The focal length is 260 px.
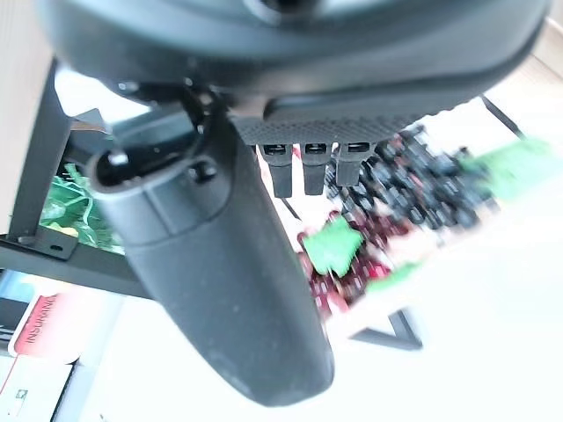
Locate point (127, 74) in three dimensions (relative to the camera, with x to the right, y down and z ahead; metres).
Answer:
(-0.027, -0.026, 0.047)

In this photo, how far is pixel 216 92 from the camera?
2.08 inches

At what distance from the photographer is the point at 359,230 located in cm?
29.4

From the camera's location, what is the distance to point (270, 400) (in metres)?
0.09

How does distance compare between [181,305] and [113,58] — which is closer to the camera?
[113,58]

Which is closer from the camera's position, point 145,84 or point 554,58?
point 145,84

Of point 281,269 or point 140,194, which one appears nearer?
point 140,194

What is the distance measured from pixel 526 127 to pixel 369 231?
0.503 feet

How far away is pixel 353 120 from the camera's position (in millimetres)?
68

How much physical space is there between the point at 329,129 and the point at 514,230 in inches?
9.72

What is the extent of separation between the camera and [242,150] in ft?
0.21

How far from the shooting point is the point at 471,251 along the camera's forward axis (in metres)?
0.24

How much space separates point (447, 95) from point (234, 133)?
0.04 metres

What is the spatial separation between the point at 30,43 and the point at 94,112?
0.04m

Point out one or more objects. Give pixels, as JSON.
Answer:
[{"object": "black grapes", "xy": [400, 171]}]

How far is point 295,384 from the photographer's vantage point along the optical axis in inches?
3.51

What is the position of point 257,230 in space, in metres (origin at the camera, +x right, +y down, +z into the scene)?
(-0.006, 0.003, 0.067)

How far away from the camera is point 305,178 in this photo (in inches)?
6.55
